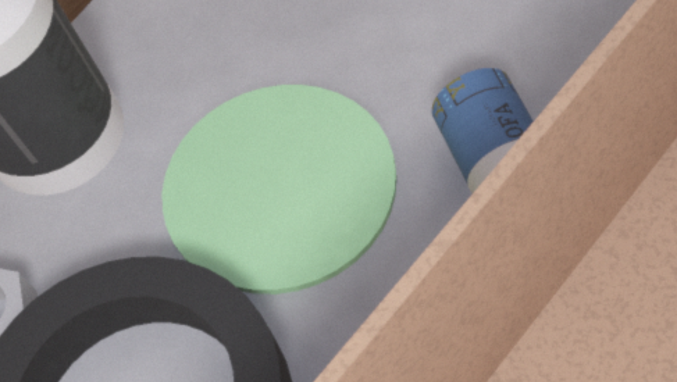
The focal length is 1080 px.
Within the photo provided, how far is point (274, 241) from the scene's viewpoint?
413mm

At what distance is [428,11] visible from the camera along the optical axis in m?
0.461

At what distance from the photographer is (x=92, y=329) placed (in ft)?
1.315

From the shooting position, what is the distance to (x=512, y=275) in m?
0.329

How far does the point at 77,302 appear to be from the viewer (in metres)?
0.391

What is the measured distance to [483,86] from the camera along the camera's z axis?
39.8cm

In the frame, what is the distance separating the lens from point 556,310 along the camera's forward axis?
38.1 centimetres

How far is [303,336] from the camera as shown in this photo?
0.396m

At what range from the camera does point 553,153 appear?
298 millimetres
